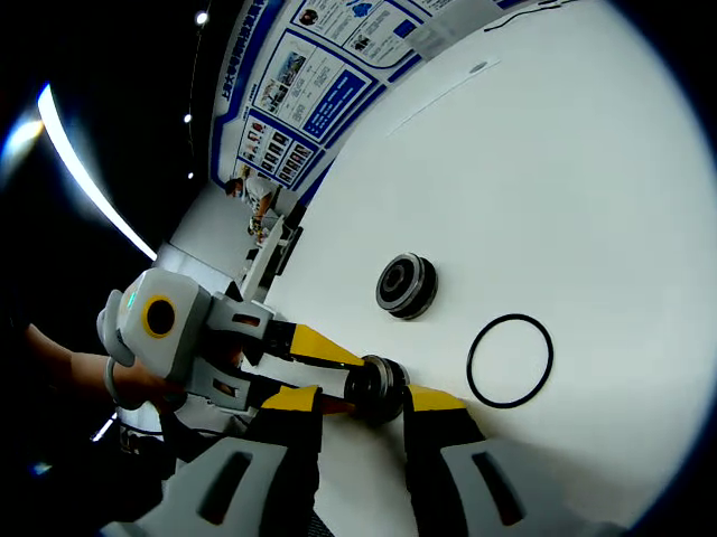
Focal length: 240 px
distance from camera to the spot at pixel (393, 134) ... 402 millimeters
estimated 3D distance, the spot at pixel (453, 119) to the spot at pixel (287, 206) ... 2239 millimeters
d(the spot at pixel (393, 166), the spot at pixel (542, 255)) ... 270 millimeters
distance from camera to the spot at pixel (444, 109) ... 274 millimeters
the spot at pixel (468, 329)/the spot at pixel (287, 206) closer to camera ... the spot at pixel (468, 329)
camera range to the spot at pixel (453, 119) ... 234 millimeters
